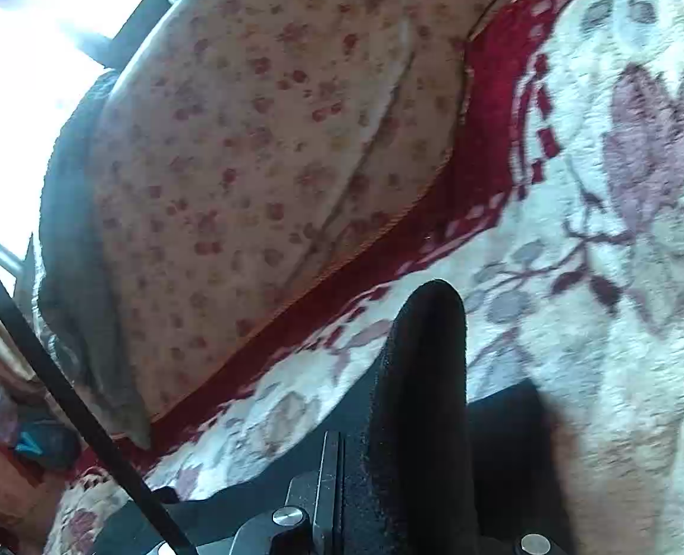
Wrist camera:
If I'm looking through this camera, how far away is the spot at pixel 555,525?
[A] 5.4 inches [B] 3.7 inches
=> B
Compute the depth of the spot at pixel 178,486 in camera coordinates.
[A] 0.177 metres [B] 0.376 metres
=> B
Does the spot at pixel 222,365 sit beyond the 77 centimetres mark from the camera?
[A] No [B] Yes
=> A
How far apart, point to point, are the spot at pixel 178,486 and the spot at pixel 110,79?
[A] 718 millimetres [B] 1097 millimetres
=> A
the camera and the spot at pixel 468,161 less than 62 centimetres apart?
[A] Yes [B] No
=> A
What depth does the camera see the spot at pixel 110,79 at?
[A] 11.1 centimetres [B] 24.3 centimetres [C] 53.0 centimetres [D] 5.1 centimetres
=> C
